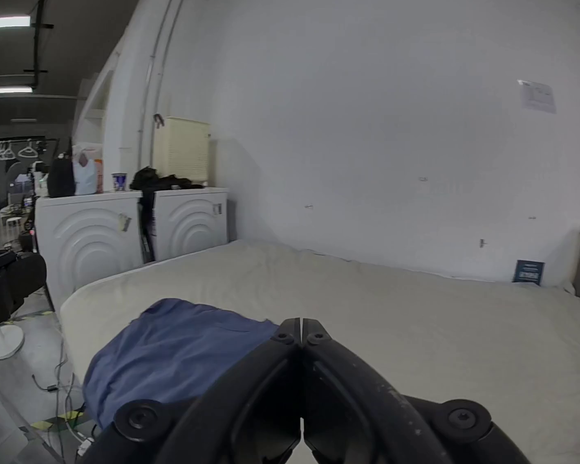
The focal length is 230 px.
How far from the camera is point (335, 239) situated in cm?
133.0

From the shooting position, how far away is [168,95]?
5.958 ft

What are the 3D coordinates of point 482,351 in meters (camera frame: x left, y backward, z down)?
(-0.488, -0.409, 0.321)

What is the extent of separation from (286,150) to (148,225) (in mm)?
956

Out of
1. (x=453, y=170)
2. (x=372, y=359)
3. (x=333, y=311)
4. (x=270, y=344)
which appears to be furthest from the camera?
(x=453, y=170)

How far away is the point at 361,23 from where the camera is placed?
0.98 meters

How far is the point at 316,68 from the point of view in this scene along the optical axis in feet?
3.98

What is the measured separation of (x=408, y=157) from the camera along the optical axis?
1.03 m

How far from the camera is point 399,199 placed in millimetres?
1098

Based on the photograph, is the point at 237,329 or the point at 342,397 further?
the point at 237,329

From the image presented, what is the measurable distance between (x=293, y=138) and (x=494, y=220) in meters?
1.24

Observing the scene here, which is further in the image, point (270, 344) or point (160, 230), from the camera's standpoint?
point (160, 230)

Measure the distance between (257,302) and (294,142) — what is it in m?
1.04

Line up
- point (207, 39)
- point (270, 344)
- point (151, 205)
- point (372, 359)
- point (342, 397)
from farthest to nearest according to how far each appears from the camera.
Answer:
point (207, 39) > point (151, 205) > point (372, 359) > point (270, 344) > point (342, 397)

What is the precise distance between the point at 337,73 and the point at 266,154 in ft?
2.33

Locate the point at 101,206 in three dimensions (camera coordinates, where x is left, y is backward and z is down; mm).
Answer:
(912, -884, -108)

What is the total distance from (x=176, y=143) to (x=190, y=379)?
4.916 feet

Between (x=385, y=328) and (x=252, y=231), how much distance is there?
1.26 metres

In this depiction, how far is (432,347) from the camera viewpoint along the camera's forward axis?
0.48 m

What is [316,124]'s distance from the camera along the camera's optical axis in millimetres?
1284

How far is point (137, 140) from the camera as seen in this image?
169.6cm

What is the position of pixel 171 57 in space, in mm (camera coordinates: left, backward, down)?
(1233, -1697, -1723)

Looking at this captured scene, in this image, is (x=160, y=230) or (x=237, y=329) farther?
(x=160, y=230)
